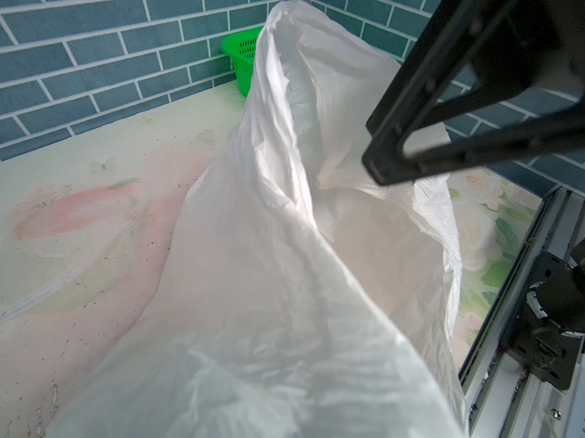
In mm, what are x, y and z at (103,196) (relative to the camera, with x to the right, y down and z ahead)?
(-311, -33, 393)

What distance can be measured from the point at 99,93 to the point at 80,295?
1.316ft

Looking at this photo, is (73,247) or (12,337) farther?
(73,247)

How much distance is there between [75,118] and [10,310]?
1.217 ft

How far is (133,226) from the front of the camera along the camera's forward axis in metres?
0.364

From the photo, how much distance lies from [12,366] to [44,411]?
66 mm

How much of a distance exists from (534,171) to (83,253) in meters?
0.849

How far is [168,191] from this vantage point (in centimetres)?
41.4

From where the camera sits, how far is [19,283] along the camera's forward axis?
29.4 cm

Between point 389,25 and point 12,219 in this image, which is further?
point 389,25

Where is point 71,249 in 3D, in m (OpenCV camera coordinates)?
(-0.313, 0.041, 0.330)

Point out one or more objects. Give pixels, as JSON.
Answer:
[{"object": "green basket", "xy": [242, 57]}, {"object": "white plastic bag", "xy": [261, 265]}]

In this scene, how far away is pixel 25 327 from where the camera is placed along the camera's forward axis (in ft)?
0.868

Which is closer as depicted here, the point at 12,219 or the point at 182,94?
the point at 12,219

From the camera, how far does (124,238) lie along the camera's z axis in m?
0.350

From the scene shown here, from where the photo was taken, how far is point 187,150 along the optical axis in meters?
0.482

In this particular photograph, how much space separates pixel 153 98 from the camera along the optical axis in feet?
1.901

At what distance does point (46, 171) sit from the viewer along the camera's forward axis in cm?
41.2
